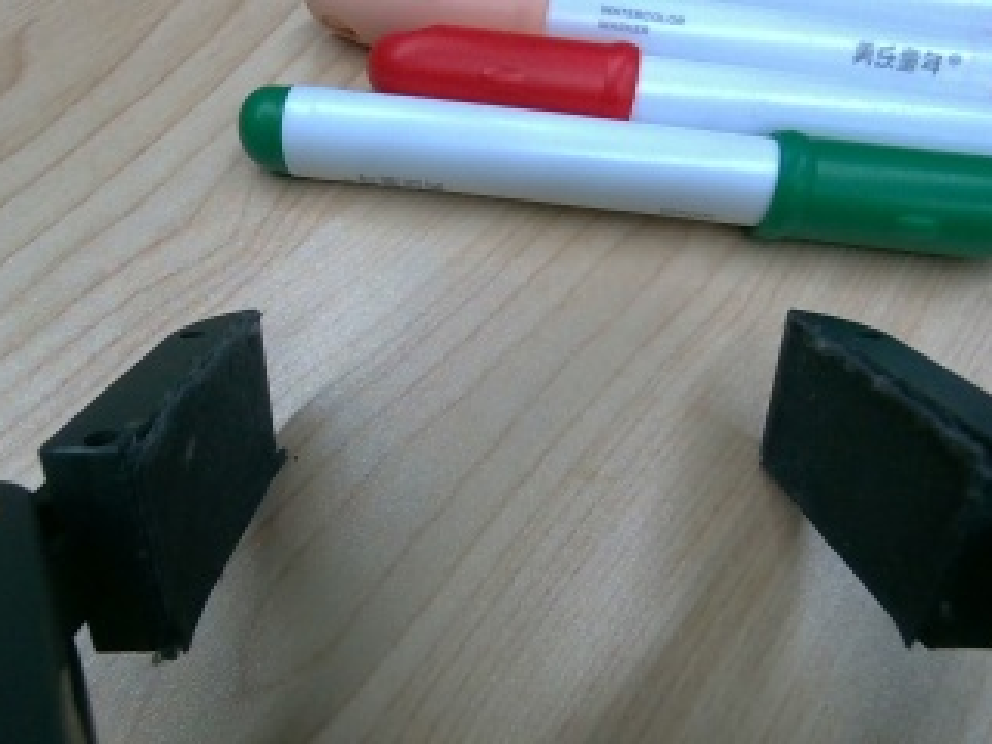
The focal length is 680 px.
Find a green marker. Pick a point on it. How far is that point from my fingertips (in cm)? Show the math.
Where the fingertips would meet: pixel (534, 384), depth ≈ 11.2 cm
Green marker: pixel (785, 184), depth ≈ 10.5 cm
Ahead = object depth − fingertip depth = 10.5 − 11.2 = -0.7 cm
Right of the fingertips ≈ 3.9 cm
Down from the fingertips ≈ -3.2 cm
Distance = √(ahead² + right² + down²) = √((-0.7)² + 3.9² + (-3.2)²) = 5.1 cm
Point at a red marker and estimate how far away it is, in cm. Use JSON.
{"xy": [454, 63], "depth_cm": 11.7}
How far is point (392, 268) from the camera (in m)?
0.115
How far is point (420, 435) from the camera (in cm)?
10.3
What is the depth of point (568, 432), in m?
0.103
